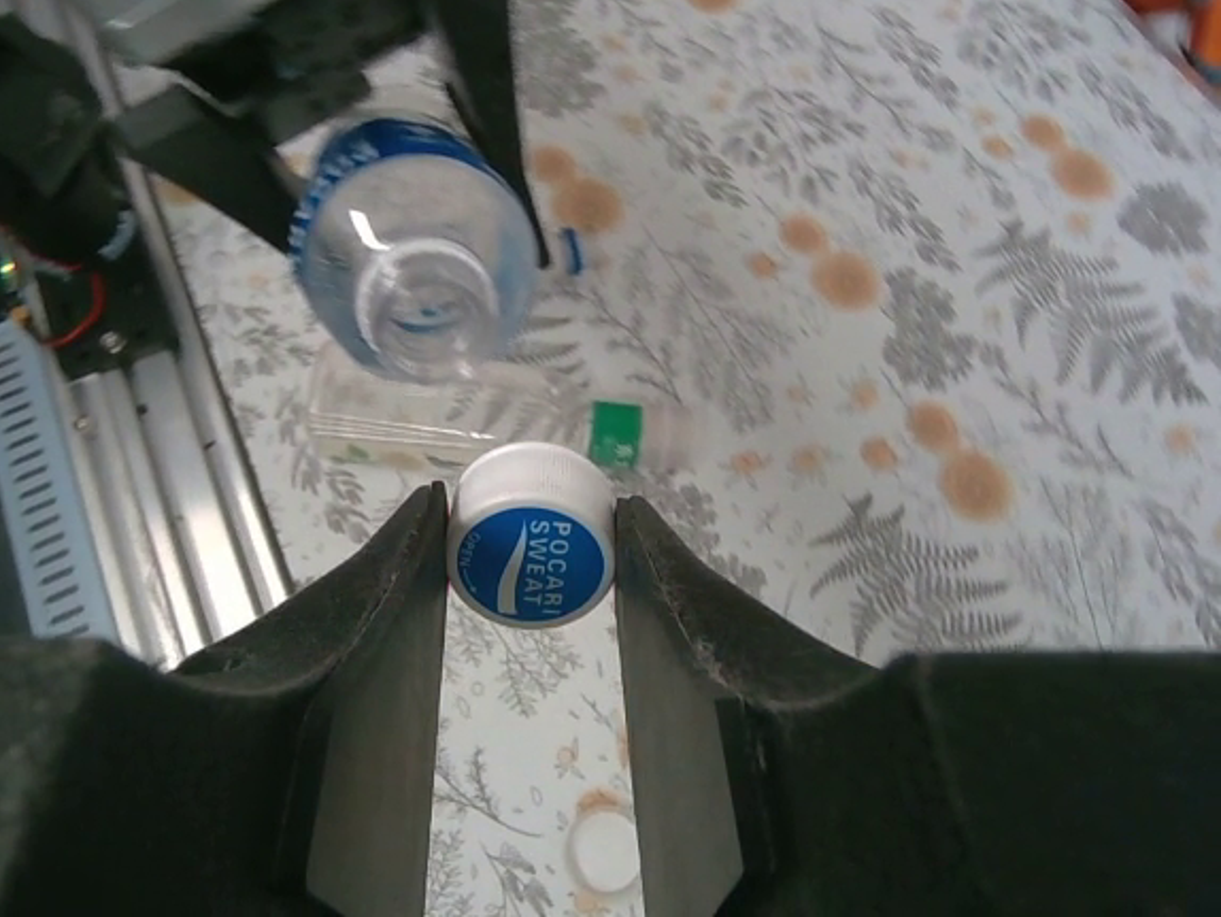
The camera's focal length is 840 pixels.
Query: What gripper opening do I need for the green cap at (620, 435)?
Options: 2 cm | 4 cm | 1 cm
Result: 4 cm
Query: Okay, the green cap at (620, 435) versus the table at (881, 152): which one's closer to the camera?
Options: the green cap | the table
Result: the green cap
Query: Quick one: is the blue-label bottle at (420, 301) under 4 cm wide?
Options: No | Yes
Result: No
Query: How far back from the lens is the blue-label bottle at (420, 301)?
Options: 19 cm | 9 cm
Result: 19 cm
